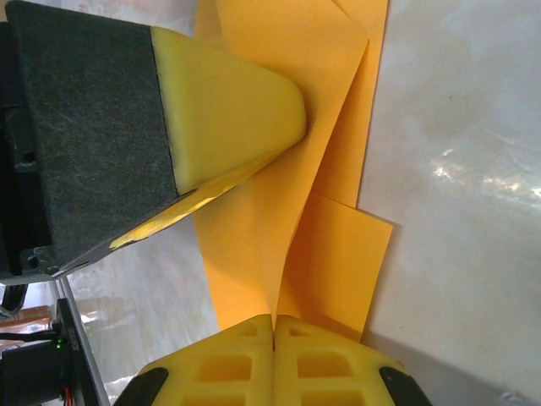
<question>Estimate how far the paper at pixel (279, 178) sits to the left or right of the gripper tips.</question>
<answer>Looks like 0.2cm to the right.</answer>
<question>How far is the paper at pixel (279, 178) in front of your fingers, counting only the direction they point?</question>
<answer>Around 2.6cm forward.</answer>
